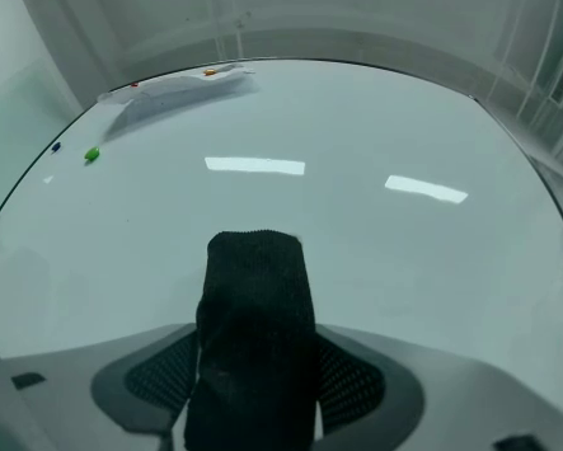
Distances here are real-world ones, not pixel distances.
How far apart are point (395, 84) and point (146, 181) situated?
0.43 m

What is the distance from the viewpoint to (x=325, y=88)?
0.846 feet

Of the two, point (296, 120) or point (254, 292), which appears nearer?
point (254, 292)

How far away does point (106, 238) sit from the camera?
0.387 ft

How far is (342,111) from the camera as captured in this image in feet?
0.71

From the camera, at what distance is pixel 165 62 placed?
40.9 centimetres

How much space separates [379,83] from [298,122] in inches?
9.18

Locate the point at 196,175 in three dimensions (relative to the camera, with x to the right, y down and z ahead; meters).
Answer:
(-0.072, -0.043, 0.152)

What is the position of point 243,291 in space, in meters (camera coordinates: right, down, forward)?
(-0.017, 0.030, 0.082)

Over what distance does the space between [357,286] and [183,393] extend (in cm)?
10.9

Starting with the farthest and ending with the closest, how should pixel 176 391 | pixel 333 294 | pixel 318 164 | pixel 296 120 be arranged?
pixel 296 120 → pixel 318 164 → pixel 333 294 → pixel 176 391

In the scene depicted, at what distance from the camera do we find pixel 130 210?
132 millimetres

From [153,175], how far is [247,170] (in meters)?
0.09

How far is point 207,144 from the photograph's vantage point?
0.18 metres

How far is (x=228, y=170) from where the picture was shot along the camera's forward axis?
0.15 metres

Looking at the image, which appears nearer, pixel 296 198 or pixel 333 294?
pixel 333 294

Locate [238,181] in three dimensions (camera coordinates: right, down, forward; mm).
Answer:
(-34, -36, 148)

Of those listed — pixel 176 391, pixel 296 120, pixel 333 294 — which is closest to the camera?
pixel 176 391

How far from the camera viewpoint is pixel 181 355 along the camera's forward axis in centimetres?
6.9

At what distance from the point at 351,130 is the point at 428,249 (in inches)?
5.49

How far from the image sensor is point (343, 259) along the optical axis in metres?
0.12

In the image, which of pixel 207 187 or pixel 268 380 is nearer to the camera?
pixel 268 380

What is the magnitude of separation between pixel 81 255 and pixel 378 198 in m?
0.25
